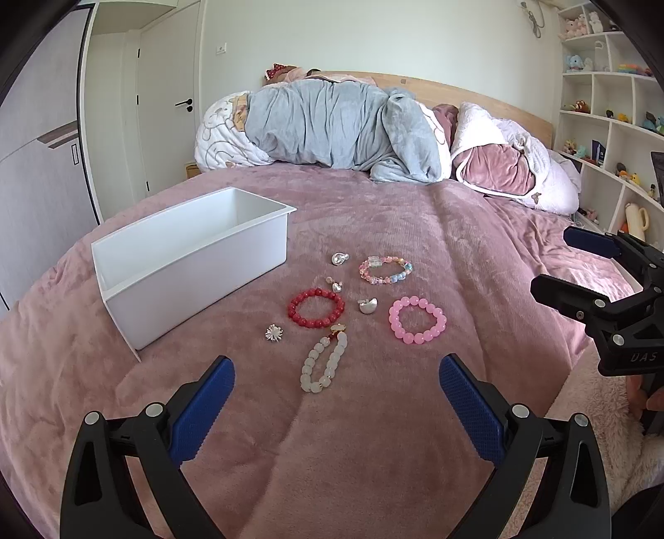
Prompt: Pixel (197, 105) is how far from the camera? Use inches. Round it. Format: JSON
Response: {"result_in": 55}

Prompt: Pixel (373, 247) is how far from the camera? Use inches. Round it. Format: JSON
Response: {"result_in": 17}

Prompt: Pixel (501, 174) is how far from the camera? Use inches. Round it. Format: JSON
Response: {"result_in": 32}

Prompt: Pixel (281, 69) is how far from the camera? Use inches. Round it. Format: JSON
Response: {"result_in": 45}

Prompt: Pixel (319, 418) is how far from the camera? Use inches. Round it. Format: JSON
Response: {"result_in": 8}

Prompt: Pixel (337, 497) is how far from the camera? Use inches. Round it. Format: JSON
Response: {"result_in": 6}

